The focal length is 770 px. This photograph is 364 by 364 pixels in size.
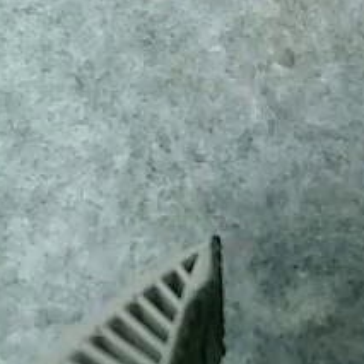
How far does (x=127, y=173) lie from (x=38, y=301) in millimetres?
30

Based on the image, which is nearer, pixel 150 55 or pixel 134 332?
pixel 134 332

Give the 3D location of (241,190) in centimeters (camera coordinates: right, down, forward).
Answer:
(1.2, 0.2, 15.2)

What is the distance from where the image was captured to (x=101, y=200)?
0.157m

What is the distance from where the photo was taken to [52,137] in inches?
6.35

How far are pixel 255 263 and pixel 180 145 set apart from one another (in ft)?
0.092

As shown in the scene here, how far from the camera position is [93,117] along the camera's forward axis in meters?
0.161

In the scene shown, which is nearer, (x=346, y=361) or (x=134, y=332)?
(x=134, y=332)

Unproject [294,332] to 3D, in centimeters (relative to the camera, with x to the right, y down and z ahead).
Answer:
(2.1, 2.8, 14.5)

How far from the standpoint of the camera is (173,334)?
0.107 metres

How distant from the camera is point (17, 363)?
153 millimetres

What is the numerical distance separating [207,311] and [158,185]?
4.2cm

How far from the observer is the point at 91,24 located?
16.5cm

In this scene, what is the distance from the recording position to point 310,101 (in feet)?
0.502

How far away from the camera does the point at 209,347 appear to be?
12.2 centimetres

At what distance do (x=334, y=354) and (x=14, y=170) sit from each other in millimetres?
73

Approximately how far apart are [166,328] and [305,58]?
0.070 meters

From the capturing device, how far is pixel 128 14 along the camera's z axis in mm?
164

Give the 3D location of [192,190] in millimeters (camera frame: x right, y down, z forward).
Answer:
(2, 2, 154)

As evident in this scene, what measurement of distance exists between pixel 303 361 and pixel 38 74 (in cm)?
7.9
